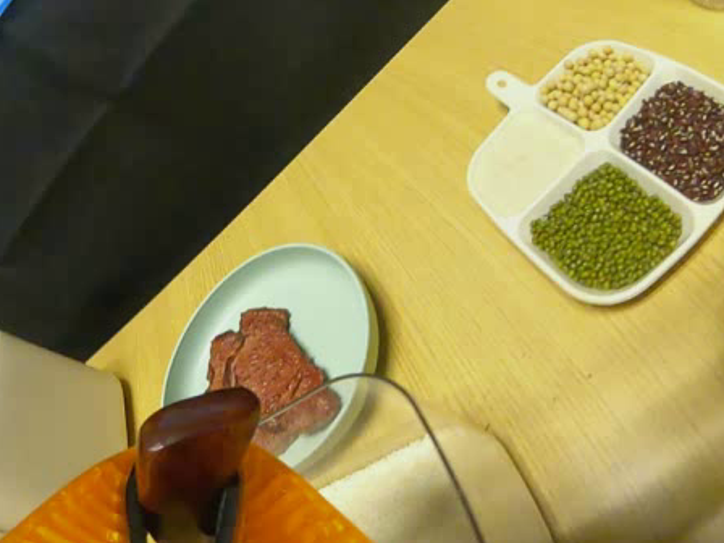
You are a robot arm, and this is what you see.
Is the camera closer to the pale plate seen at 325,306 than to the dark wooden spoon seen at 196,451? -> No.
